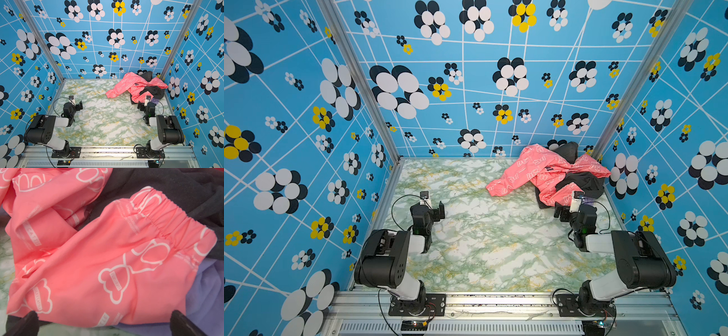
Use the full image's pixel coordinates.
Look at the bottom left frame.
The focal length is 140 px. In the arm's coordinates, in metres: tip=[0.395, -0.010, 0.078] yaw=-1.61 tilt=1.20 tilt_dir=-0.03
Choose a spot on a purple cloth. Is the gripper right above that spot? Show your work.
Purple cloth: at (214, 300)
Spot straight below the gripper: (102, 325)
Gap right in the image ≈ 0.109 m
Gap up in the image ≈ 0.020 m
Image right, in the arm's axes = (cos(yaw), sin(yaw)) = (cos(-1.61), sin(-1.61)) = (-0.039, -0.999)
Image up, in the arm's axes = (-sin(yaw), cos(yaw)) = (0.999, -0.039)
Move = gap right × image right + gap up × image up = 0.109 × (-0.039, -0.999) + 0.020 × (0.999, -0.039) = (0.016, -0.110) m
Goal = tip + move = (0.395, -0.010) + (0.016, -0.110) = (0.411, -0.120) m
Distance to move = √(0.016² + (-0.110)²) = 0.111 m
Lined up (within 0.02 m)? 0.111 ≥ 0.02, so no
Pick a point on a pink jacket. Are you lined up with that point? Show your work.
Pink jacket: at (108, 258)
Spot straight below the gripper: (102, 325)
Gap right in the image ≈ 0.007 m
Gap up in the image ≈ 0.043 m
Image right, in the arm's axes = (cos(yaw), sin(yaw)) = (cos(-1.61), sin(-1.61)) = (-0.039, -0.999)
Image up, in the arm's axes = (-sin(yaw), cos(yaw)) = (0.999, -0.039)
Move = gap right × image right + gap up × image up = 0.007 × (-0.039, -0.999) + 0.043 × (0.999, -0.039) = (0.043, -0.009) m
Goal = tip + move = (0.395, -0.010) + (0.043, -0.009) = (0.438, -0.019) m
Distance to move = √(0.043² + (-0.009)²) = 0.044 m
Lined up (within 0.02 m)? 0.044 ≥ 0.02, so no
